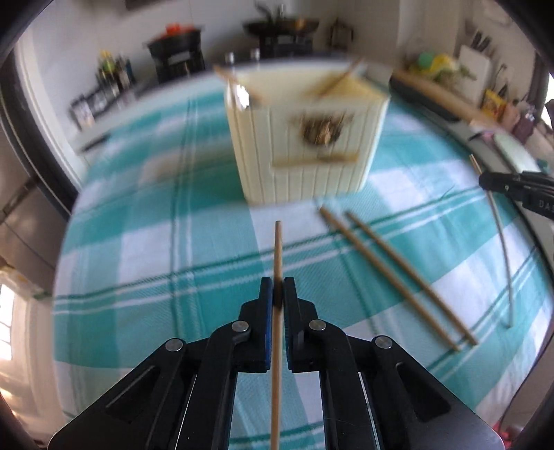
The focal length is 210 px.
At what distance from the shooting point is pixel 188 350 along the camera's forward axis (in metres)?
0.066

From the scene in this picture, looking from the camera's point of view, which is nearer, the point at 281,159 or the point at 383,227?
the point at 281,159

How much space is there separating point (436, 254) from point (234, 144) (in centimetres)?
26.0

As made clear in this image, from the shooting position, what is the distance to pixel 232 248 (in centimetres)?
22.4

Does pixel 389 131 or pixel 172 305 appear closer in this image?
pixel 172 305

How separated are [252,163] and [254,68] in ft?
1.612

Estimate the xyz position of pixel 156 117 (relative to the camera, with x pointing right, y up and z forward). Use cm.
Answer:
(-32.1, 30.3, 45.7)

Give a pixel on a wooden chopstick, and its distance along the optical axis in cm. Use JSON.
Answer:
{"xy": [278, 249], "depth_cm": 15.1}

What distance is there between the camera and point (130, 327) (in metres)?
0.171

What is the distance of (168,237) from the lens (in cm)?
23.5

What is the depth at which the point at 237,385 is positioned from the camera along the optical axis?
14.5 centimetres

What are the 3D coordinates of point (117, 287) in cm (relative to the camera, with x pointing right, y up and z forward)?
(-18.8, -7.0, 19.7)

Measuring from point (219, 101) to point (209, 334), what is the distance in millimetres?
520

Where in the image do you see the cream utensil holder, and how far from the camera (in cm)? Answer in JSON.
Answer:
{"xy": [305, 138], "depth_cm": 18.6}

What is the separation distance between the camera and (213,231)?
237 millimetres

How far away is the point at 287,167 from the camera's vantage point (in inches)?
8.43

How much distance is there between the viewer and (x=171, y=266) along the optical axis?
21.3 centimetres

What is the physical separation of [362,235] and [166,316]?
22.4cm

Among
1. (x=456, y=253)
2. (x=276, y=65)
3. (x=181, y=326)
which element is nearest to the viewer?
(x=181, y=326)
